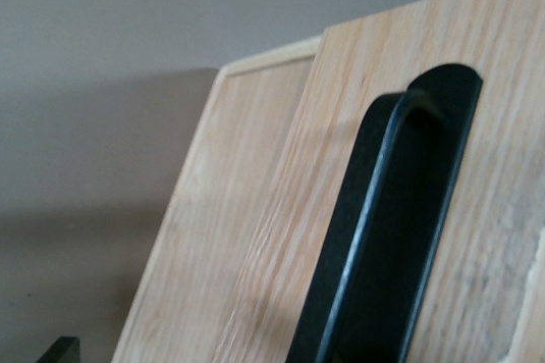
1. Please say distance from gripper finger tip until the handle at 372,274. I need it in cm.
about 7.4 cm
